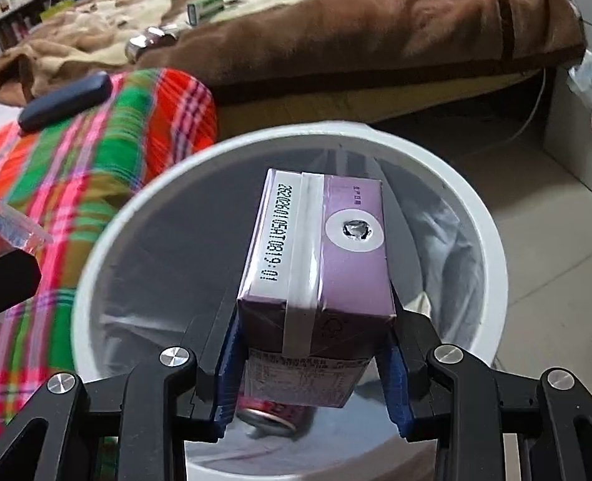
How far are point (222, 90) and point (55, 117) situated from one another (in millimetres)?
296

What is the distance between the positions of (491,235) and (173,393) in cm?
16.1

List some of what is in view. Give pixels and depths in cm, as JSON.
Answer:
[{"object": "grey cabinet", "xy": [586, 133], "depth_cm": 69.3}, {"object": "purple rectangular drink carton", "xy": [320, 255], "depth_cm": 9.2}]

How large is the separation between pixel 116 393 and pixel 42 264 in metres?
0.205

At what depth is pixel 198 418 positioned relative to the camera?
6.7 cm

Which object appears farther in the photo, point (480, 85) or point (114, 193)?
point (480, 85)

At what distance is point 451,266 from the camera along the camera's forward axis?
21.2cm

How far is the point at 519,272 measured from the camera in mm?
684

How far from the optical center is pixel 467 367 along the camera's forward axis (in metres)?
0.073

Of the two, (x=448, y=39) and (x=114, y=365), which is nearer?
(x=114, y=365)

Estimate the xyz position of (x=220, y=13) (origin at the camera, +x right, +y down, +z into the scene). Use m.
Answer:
(-0.179, -0.515, 0.763)

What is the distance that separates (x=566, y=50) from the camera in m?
0.595

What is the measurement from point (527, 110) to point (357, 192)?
994mm

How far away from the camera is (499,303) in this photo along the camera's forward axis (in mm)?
150

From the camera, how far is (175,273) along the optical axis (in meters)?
0.268

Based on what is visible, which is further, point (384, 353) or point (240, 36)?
point (240, 36)

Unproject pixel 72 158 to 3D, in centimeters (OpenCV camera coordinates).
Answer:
(-20.9, -7.0, 31.1)

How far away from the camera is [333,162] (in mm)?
265
